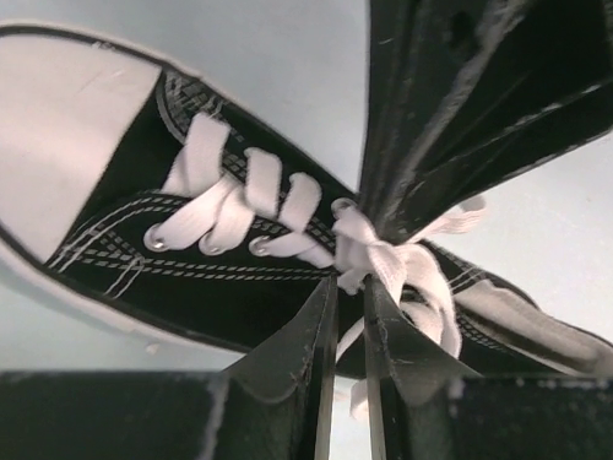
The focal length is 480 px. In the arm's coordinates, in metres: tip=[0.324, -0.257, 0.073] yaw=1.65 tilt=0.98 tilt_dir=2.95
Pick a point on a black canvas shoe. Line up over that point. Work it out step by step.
Black canvas shoe: at (118, 180)
Where the gripper would land: (345, 290)
Gap right in the image ~ -0.068 m
Gap up in the image ~ 0.033 m
Image right, in the arm's axes = (cos(yaw), sin(yaw)) = (cos(1.65), sin(1.65)) = (-0.079, 0.997)
Image up, in the arm's axes = (-sin(yaw), cos(yaw)) = (-0.997, -0.079)
Move = gap right * image right + gap up * image up = -0.068 * (-0.079, 0.997) + 0.033 * (-0.997, -0.079) = (-0.028, -0.070) m
New position = tip + move = (0.324, -0.257) + (-0.028, -0.070) = (0.296, -0.327) m
Length of the move = sqrt((-0.028)**2 + (-0.070)**2) = 0.075 m
Lined up to begin with (within 0.02 m)? 0.075 >= 0.02, so no
